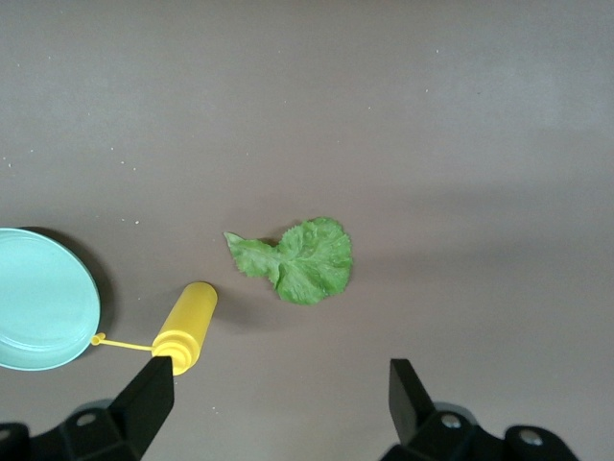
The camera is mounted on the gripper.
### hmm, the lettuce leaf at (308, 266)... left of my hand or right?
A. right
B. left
A

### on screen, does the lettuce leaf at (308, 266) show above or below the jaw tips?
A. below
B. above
B

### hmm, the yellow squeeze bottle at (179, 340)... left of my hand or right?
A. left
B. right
A

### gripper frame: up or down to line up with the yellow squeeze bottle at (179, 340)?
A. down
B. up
A

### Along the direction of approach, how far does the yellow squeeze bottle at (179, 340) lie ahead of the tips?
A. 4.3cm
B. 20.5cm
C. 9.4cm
B

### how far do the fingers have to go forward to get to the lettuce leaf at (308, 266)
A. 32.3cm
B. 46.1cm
A

